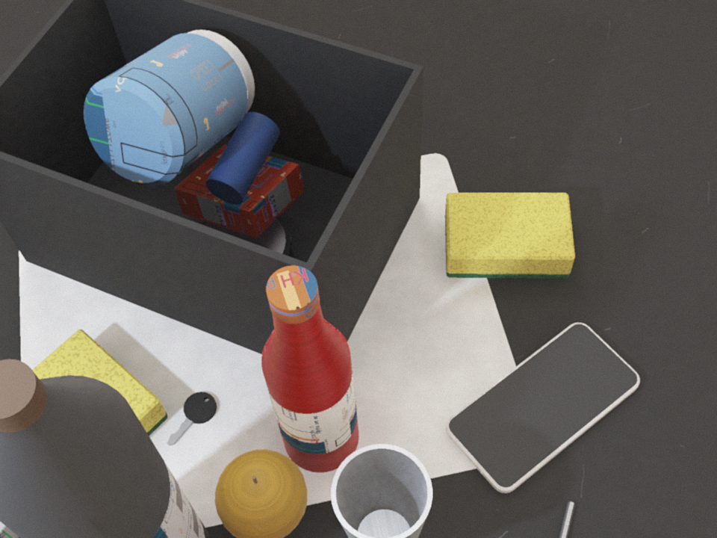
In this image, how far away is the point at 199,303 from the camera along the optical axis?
0.748 metres

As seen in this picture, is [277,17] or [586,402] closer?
[586,402]

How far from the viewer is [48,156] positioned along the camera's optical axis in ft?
2.658

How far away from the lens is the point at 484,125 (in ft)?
2.961

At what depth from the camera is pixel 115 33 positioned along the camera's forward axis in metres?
0.841

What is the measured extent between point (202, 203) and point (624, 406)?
0.383 meters

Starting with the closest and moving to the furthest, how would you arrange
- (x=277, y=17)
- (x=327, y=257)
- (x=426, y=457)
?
1. (x=327, y=257)
2. (x=426, y=457)
3. (x=277, y=17)

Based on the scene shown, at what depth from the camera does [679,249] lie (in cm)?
81.9

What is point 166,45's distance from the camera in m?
0.728

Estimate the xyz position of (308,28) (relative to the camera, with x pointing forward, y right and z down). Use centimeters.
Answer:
(98.1, -5.2, -25.3)

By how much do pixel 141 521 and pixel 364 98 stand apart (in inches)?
15.49

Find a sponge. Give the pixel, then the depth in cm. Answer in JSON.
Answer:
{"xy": [508, 235], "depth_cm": 79.4}

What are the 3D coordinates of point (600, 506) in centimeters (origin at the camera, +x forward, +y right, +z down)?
(70.3, 18.2, 17.9)

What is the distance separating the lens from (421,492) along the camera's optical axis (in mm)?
631

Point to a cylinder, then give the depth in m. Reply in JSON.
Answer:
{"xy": [243, 158], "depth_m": 0.751}

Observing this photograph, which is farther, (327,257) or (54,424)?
(327,257)

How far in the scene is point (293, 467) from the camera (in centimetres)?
67.9

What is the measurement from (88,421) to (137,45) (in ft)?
1.547

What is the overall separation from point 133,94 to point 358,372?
0.282 meters
